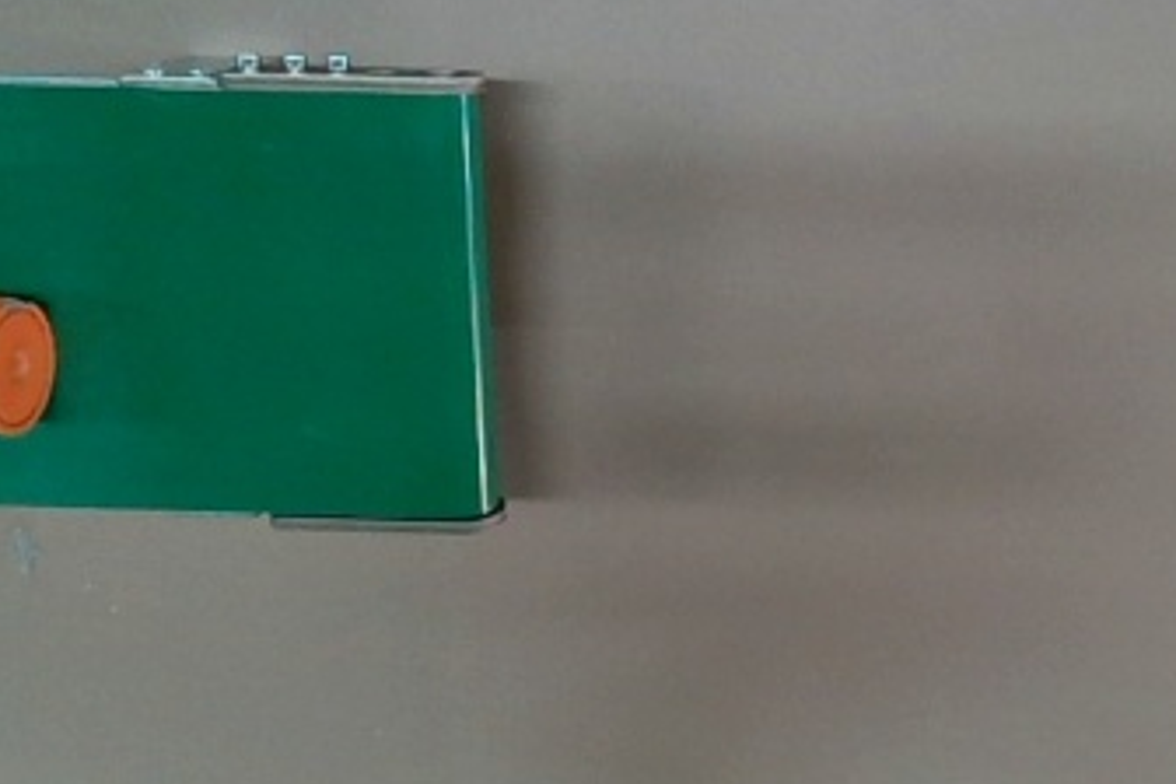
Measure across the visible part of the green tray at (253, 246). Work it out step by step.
Actual span ≈ 14.8 cm
Edge pixels: (78, 82), (78, 505)
Span in pixels = 505 − 82 = 423 px
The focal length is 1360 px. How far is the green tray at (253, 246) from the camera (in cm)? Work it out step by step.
Depth = focal length × actual span ÷ span in pixels = 1360 × 14.8 ÷ 423 = 47.6 cm
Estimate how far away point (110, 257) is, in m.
0.449
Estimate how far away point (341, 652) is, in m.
0.582
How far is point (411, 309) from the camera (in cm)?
46.0
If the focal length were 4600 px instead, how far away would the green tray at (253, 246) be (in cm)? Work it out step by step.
Depth = focal length × actual span ÷ span in pixels = 4600 × 14.8 ÷ 423 = 160.9 cm
